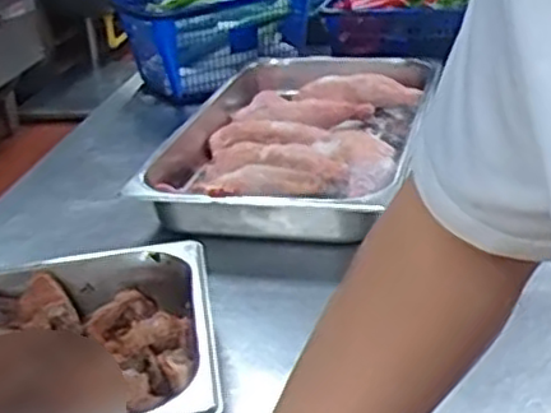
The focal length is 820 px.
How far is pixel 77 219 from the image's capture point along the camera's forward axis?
100.3cm

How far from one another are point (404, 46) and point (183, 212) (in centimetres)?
54.0

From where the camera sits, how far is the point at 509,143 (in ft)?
1.07

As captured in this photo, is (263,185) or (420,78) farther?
(420,78)

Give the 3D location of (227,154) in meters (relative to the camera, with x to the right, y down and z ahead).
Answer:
(-0.063, -0.068, 1.071)

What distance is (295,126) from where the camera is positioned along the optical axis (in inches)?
43.84

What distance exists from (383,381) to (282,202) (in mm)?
536

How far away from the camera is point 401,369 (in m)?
0.38

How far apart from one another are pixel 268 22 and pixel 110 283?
0.72 m

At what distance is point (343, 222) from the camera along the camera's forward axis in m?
0.90

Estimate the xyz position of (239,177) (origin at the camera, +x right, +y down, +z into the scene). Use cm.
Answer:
(-4.3, -3.4, 97.2)

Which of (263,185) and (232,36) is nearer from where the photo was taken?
(263,185)

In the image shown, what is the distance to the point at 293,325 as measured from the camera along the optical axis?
30.53 inches

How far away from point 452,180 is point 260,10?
42.84 inches

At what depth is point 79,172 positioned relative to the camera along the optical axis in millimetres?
1147

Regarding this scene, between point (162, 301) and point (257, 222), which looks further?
point (257, 222)

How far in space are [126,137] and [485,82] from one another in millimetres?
959

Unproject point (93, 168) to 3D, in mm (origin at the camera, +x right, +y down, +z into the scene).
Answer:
(-256, -53, 1157)

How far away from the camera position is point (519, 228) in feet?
1.12

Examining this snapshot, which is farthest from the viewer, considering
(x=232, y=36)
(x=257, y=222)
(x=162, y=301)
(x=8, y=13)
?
(x=8, y=13)

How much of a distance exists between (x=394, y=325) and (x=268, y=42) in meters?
1.07

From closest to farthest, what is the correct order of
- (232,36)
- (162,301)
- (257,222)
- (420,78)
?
(162,301) < (257,222) < (420,78) < (232,36)

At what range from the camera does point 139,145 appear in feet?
4.00
